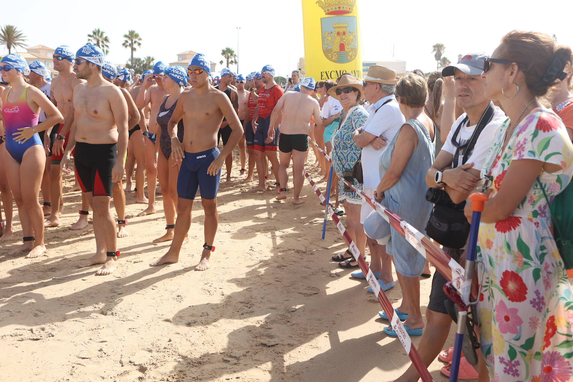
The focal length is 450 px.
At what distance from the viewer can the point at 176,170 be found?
601 centimetres

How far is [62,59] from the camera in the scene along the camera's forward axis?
6.17 meters

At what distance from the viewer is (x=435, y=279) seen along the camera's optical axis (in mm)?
2631

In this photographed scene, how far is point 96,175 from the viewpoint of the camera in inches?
191

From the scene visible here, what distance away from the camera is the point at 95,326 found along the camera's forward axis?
3662mm

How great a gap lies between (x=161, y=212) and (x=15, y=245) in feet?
7.41

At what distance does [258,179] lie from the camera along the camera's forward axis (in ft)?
32.3

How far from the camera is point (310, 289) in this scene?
449cm

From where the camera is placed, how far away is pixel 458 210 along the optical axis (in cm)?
249

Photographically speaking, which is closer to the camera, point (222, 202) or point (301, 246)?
point (301, 246)

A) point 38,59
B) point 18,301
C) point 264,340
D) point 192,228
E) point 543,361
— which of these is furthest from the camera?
point 38,59

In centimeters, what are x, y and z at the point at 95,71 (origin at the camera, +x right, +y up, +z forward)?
(-205, 128, 488)

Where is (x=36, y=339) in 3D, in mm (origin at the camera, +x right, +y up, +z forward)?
(-1904, -1131, 3455)

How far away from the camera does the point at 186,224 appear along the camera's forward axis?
202 inches

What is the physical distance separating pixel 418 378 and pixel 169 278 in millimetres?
2861

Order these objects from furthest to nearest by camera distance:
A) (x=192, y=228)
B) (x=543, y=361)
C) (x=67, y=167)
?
(x=67, y=167), (x=192, y=228), (x=543, y=361)

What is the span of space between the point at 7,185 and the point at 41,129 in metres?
1.45

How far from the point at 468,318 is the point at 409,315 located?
1.57 m

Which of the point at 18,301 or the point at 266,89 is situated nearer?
the point at 18,301

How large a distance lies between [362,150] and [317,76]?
241 inches

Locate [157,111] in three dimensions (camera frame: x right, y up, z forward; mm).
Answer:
(-2087, 1289, 7371)

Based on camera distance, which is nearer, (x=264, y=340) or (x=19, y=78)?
(x=264, y=340)

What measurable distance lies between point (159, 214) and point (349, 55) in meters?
5.51
